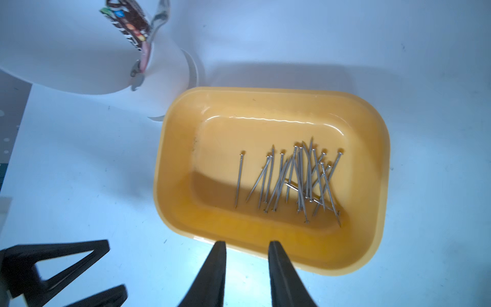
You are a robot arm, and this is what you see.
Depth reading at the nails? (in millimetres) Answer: 229
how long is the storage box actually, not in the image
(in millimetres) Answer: 240
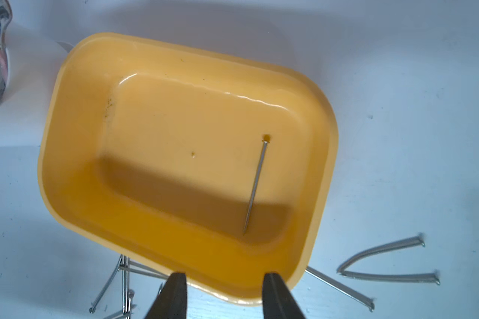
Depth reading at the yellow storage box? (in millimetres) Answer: 224
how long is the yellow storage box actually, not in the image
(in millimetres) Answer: 238
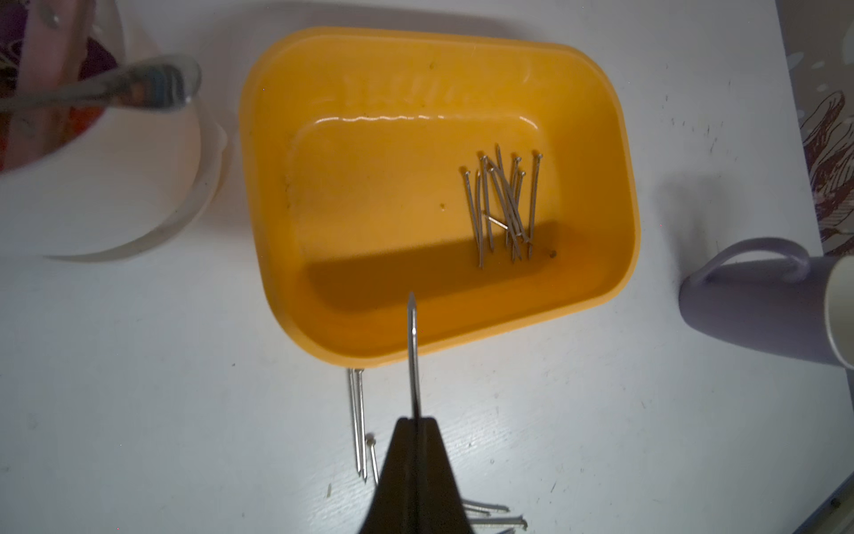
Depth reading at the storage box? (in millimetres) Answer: 223
